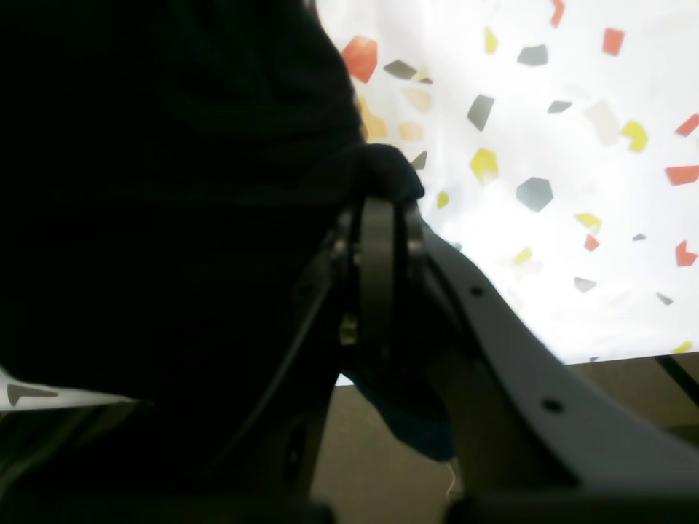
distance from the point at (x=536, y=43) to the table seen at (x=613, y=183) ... 61 mm
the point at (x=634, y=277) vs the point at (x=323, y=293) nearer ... the point at (x=323, y=293)
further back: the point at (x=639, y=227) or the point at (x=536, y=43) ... the point at (x=639, y=227)
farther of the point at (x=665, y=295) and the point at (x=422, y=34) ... the point at (x=665, y=295)
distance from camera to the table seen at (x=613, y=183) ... 147 mm
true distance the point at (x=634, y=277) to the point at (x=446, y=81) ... 116 mm
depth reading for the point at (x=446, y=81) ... 138 mm
